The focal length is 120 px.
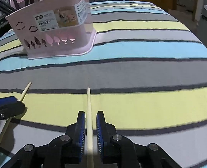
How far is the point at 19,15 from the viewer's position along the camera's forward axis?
5.22 inches

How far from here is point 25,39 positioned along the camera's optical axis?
6.98 inches

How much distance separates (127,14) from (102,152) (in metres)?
0.330

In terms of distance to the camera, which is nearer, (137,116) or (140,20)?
(137,116)

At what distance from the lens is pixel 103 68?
16.7cm

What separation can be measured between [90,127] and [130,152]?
6.1 cm

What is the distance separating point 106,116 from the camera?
4.95 inches

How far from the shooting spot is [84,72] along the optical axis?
0.168m

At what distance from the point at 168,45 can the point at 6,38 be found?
545 mm

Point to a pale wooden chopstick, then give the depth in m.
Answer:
[90, 129], 0.115 m

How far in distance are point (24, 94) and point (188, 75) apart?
0.824 ft

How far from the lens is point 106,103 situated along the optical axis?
0.135m

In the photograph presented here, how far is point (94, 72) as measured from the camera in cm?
16.5

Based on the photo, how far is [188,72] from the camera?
5.63 inches

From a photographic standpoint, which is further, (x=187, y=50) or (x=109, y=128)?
(x=187, y=50)

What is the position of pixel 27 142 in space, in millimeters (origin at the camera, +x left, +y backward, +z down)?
(92, -110, 73)

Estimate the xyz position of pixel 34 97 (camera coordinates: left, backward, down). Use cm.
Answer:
(9.9, -15.0, 2.0)

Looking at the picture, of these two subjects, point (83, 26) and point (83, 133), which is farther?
point (83, 26)
